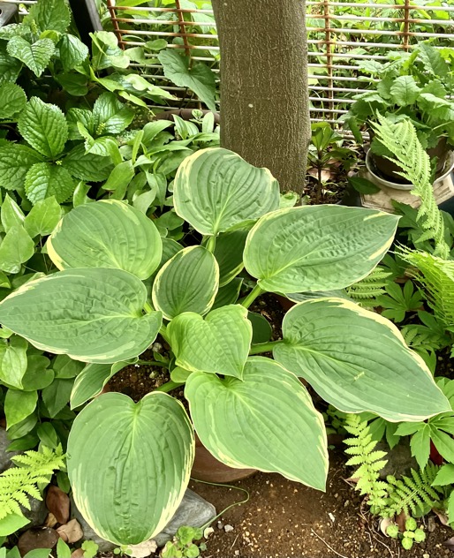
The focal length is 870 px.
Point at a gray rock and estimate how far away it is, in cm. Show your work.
Location: (182, 516)
Edge pixels: (83, 531), (215, 511)
Size in the image = sqrt((215 - 83)^2 + (531 - 511)^2) = 134 px
True size ≈ 20.6 cm
Depth = focal length * true size / size in the image = 870 * 20.6 / 134 = 133.7 cm
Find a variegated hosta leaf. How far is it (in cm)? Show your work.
Location: (358, 360)
Edge pixels: (283, 320), (448, 410)
Size in the image = sqrt((448 - 283)^2 + (410 - 320)^2) = 188 px
True size ≈ 25.2 cm
Depth = focal length * true size / size in the image = 870 * 25.2 / 188 = 116.6 cm
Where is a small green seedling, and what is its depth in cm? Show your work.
Location: (407, 533)
Edge pixels: (386, 531), (425, 536)
Size in the image = sqrt((425 - 386)^2 + (536 - 531)^2) = 39 px
True size ≈ 5.9 cm
Depth = focal length * true size / size in the image = 870 * 5.9 / 39 = 131.6 cm
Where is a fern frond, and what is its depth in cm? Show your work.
Location: (416, 176)
Edge pixels: (379, 114), (446, 257)
Size in the image = sqrt((446 - 379)^2 + (257 - 114)^2) = 158 px
True size ≈ 24.1 cm
Depth = focal length * true size / size in the image = 870 * 24.1 / 158 = 132.7 cm
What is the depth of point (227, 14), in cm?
127.2
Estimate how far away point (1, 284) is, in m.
1.288
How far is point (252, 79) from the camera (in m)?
1.341
